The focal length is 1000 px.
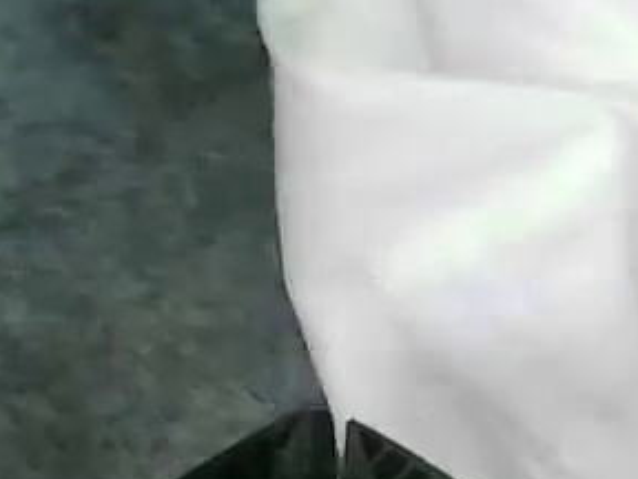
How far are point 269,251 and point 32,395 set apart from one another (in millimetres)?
49

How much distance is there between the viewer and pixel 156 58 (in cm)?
14.8

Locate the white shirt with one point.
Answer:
(625, 302)

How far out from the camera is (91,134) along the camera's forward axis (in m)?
0.153

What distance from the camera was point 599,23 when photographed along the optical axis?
128 millimetres

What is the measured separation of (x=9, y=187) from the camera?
0.158 metres

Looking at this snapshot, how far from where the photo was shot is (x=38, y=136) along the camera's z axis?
15.4cm

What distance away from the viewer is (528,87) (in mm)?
130

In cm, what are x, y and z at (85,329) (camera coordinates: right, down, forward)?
(-3.8, 1.5, 16.7)

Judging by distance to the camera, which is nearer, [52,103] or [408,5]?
[408,5]

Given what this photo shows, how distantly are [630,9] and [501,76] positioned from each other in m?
0.018

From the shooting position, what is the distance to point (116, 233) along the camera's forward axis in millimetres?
159

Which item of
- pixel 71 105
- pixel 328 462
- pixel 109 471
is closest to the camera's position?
pixel 328 462

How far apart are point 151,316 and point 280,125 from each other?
0.143 feet

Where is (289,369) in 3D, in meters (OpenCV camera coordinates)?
(-0.005, 0.022, 0.166)

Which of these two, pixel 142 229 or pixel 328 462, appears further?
pixel 142 229

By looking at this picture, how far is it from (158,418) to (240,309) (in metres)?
0.026

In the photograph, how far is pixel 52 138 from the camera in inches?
6.05
